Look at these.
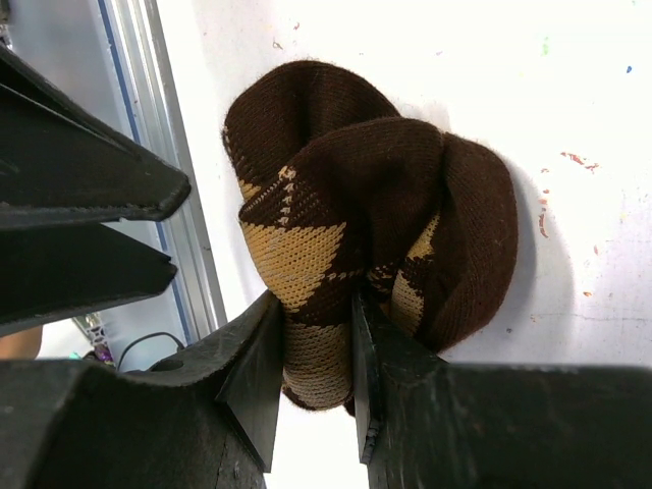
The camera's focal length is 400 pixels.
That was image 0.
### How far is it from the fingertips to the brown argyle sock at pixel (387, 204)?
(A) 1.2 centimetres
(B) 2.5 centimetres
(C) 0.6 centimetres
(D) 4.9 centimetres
D

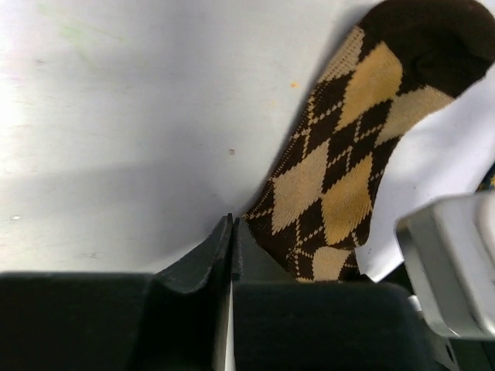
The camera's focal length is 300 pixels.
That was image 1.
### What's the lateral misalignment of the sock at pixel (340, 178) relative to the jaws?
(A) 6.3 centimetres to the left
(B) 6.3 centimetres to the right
B

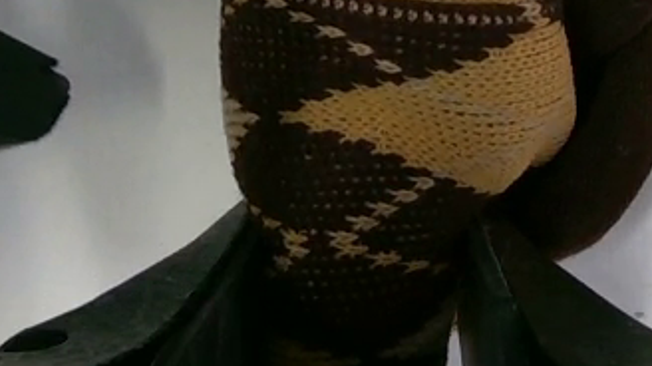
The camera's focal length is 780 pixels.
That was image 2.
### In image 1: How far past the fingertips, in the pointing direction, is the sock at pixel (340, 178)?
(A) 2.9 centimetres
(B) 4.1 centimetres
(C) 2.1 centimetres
B

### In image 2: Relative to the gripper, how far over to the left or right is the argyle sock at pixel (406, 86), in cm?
0.6 centimetres to the right

